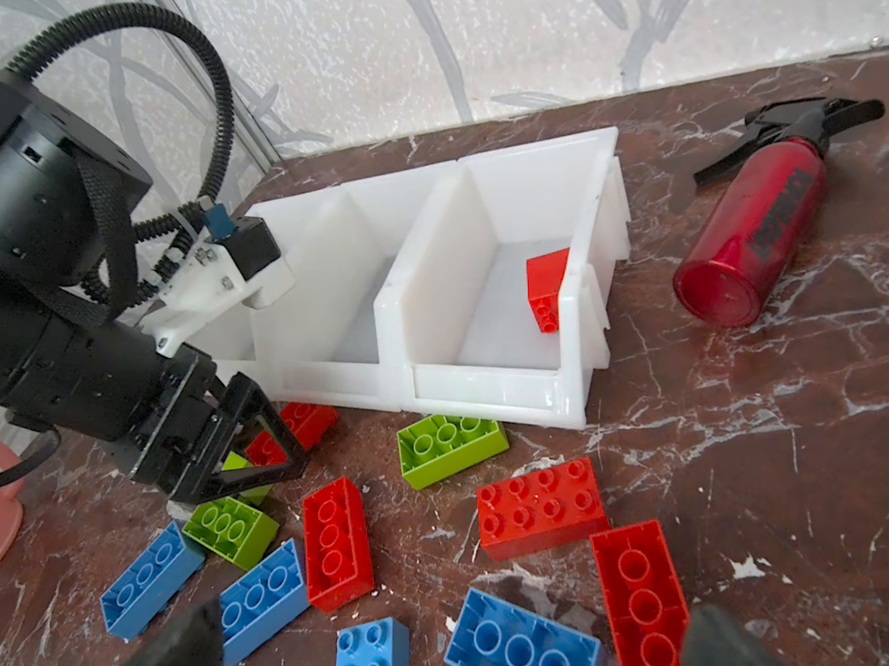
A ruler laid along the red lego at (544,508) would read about 6.3 cm.
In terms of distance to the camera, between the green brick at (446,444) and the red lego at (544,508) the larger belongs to the green brick.
